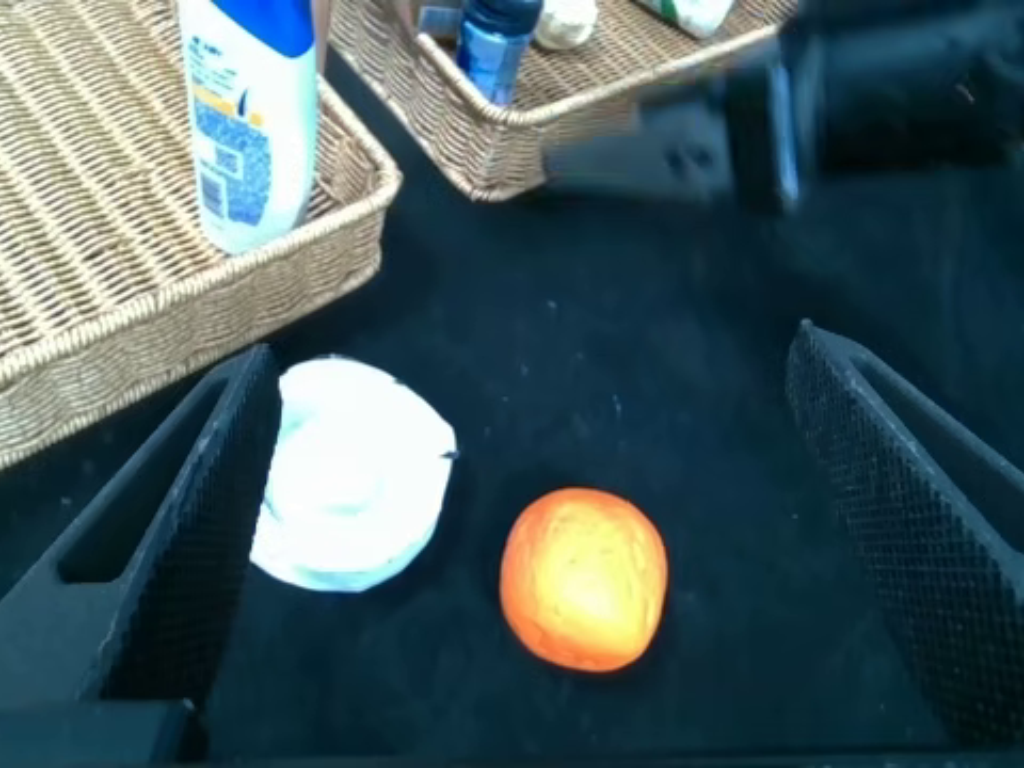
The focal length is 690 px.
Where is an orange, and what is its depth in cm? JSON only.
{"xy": [587, 577], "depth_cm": 27.1}
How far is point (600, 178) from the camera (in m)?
0.262
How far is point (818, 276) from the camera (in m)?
0.490
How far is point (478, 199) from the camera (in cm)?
44.8
